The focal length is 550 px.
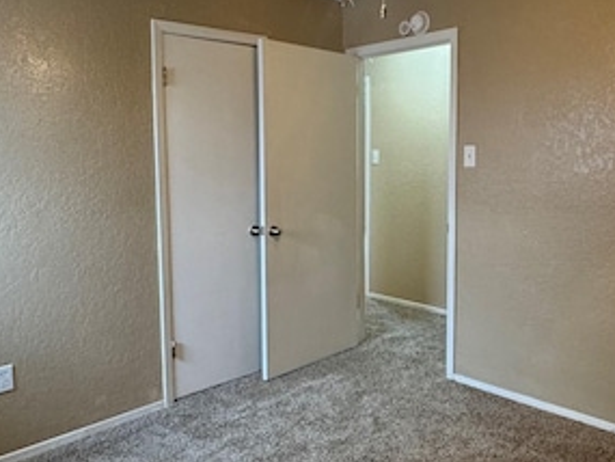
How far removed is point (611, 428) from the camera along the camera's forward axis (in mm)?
2577

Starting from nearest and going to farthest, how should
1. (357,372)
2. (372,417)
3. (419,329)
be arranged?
(372,417), (357,372), (419,329)

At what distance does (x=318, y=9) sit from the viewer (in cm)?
348

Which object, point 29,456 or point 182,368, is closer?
point 29,456

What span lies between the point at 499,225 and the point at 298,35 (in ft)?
5.63

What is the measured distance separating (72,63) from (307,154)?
138 cm

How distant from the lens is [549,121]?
104 inches

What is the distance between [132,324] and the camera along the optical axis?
297 cm

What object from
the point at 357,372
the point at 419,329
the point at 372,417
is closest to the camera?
the point at 372,417

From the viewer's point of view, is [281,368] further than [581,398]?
Yes

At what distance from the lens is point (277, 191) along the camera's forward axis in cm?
332

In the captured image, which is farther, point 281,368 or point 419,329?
point 419,329

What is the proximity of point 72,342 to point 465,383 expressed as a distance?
2.11 metres

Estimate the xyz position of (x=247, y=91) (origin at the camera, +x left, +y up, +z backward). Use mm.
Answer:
(334, 835, -3246)

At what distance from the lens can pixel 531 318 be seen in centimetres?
284

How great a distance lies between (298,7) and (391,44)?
2.07 feet

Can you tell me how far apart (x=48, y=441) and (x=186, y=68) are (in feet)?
6.38

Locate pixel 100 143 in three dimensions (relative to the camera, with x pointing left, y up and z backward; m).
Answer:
(0.98, 0.44, -2.77)

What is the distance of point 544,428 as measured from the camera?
2664 millimetres

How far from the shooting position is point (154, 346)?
3054 millimetres

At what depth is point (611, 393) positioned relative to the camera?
2565 mm

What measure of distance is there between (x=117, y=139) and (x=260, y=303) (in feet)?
4.20

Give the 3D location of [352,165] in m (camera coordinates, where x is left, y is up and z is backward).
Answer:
(-0.33, 0.46, -3.65)
